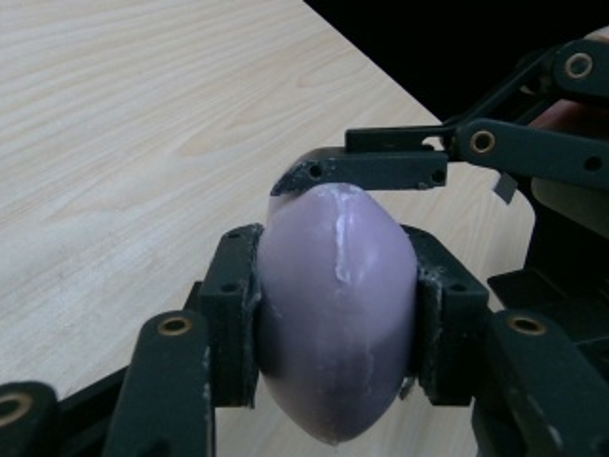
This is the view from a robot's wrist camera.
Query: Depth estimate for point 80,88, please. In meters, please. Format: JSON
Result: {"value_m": 0.256}
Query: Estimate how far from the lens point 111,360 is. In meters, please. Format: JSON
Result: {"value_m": 0.183}
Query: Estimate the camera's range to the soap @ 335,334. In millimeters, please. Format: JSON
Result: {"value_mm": 73}
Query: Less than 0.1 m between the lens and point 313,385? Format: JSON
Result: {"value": true}
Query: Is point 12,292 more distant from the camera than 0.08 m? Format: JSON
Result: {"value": true}
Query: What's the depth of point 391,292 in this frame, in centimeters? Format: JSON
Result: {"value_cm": 7.7}
